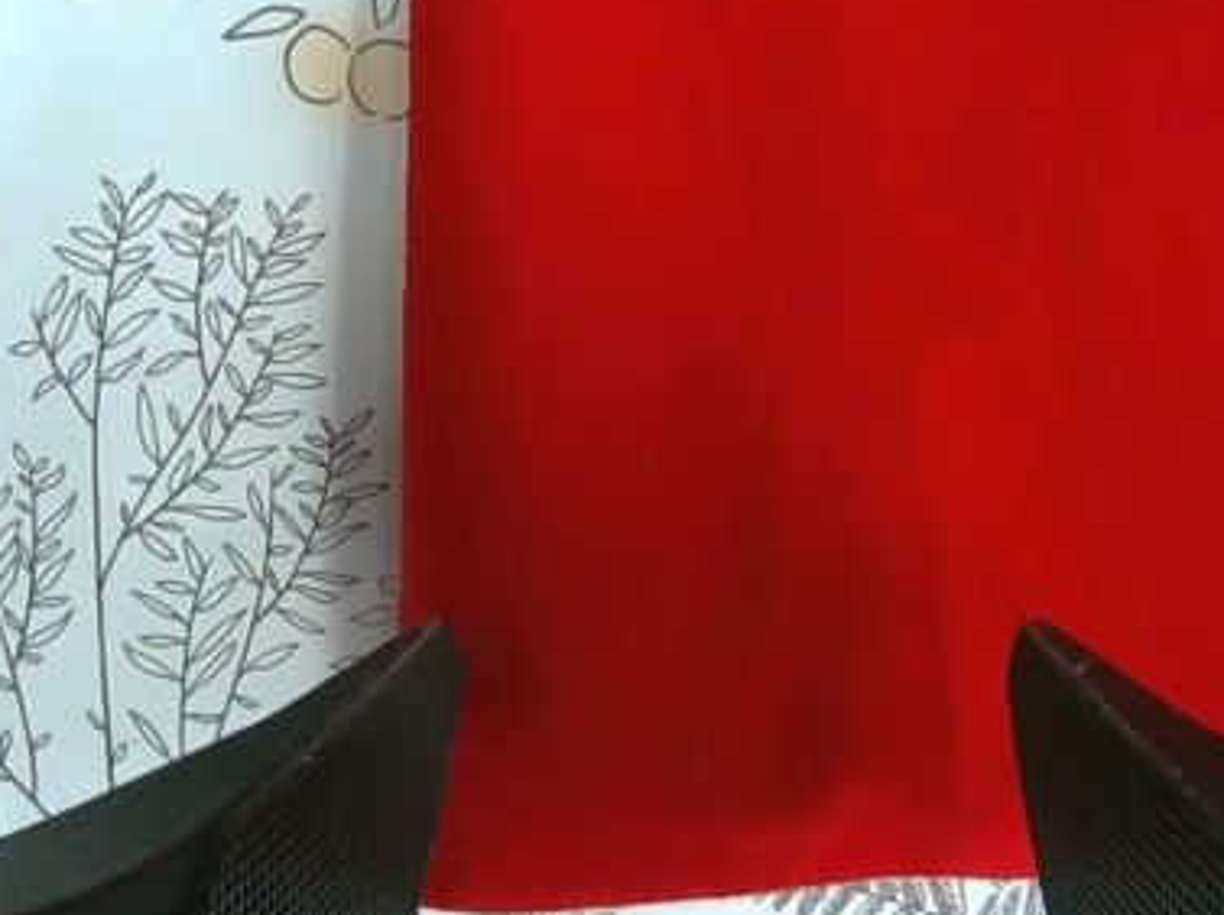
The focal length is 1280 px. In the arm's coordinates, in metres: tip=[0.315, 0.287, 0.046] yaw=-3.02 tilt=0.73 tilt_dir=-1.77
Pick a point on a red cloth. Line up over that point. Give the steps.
Red cloth: at (1134, 170)
Going straight down, the gripper lands at: (684, 597)
Gap right in the picture ≈ 0.064 m
Gap up in the picture ≈ 0.057 m
Picture right, in the arm's axes = (cos(yaw), sin(yaw)) = (cos(-3.02), sin(-3.02)) = (-0.993, -0.121)
Picture up, in the arm's axes = (-sin(yaw), cos(yaw)) = (0.121, -0.993)
Move = gap right × picture right + gap up × picture up = 0.064 × (-0.993, -0.121) + 0.057 × (0.121, -0.993) = (-0.057, -0.064) m
Goal = tip + move = (0.315, 0.287) + (-0.057, -0.064) = (0.258, 0.223) m
Length of the move = √((-0.057)² + (-0.064)²) = 0.086 m
Lined up to begin with (within 0.02 m)? 0.086 ≥ 0.02, so no
